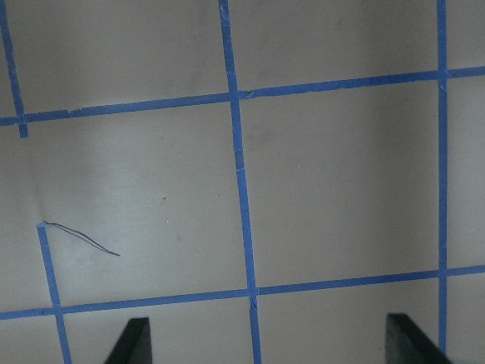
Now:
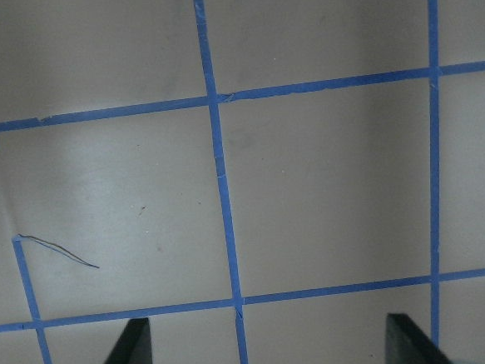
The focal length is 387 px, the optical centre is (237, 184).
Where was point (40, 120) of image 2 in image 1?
[70, 112]
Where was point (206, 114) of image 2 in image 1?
[228, 110]
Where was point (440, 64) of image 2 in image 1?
[448, 68]
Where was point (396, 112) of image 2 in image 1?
[407, 111]
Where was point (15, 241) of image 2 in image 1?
[40, 228]
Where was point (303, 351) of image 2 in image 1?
[314, 342]
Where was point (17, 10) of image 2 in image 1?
[54, 8]
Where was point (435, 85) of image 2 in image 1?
[444, 87]
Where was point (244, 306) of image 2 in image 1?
[258, 297]
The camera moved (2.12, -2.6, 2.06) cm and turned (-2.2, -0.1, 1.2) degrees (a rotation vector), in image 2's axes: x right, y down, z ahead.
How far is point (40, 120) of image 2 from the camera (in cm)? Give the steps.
In image 1: (70, 112)
Lens distortion: small
Corrected for the turn = (70, 112) rotated by (2.2, 0.1, -1.2) degrees = (68, 100)
Shift in x = 68 - 40 = 28 px
Pixels from centre = 68 - 237 = -169 px
Depth = (focal length · move right - pixels from centre · move ahead) / shift = (387 · 2.12 - (-169) · 2.06) / 28 = (820.44 - (-348.14)) / 28 = 1168.58 / 28 = 41.7 cm
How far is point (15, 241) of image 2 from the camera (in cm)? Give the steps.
In image 1: (40, 228)
Lens distortion: small
Corrected for the turn = (40, 228) rotated by (2.2, 0.1, -1.2) degrees = (42, 217)
Shift in x = 42 - 15 = 27 px
Pixels from centre = 42 - 237 = -195 px
Depth = (focal length · move right - pixels from centre · move ahead) / shift = (387 · 2.12 - (-195) · 2.06) / 27 = (820.44 - (-401.7)) / 27 = 1222.14 / 27 = 45.3 cm
